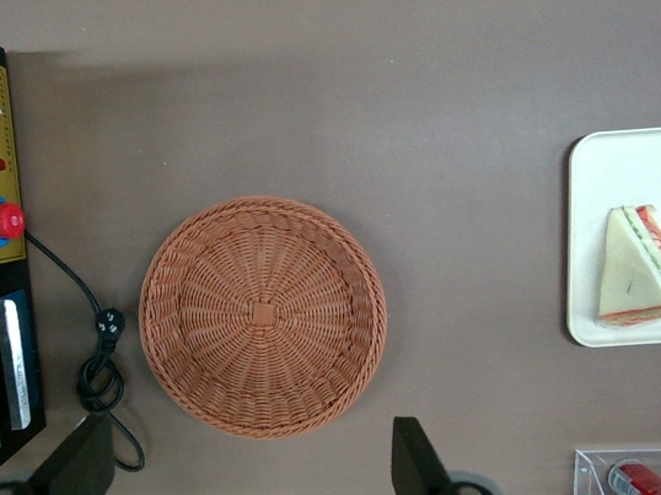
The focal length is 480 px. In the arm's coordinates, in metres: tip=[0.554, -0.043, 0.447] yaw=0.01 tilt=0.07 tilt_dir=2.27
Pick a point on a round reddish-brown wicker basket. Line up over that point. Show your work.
Round reddish-brown wicker basket: pixel (262, 312)
Spot straight below the gripper: (295, 273)
Offset right in the picture ≈ -0.042 m
Offset up in the picture ≈ -0.049 m
Picture right, in the arm's axes = (cos(yaw), sin(yaw)) = (cos(0.01), sin(0.01)) = (1.000, 0.010)
Picture up, in the arm's axes = (-sin(yaw), cos(yaw)) = (-0.010, 1.000)
Move = offset right × picture right + offset up × picture up = -0.042 × (1.000, 0.010) + (-0.049) × (-0.010, 1.000) = (-0.042, -0.049) m
Goal = tip + move = (0.554, -0.043) + (-0.042, -0.049) = (0.512, -0.092) m
Distance to move = √((-0.042)² + (-0.049)²) = 0.065 m
Lined up already (within 0.02 m)? 0.065 ≥ 0.02, so no
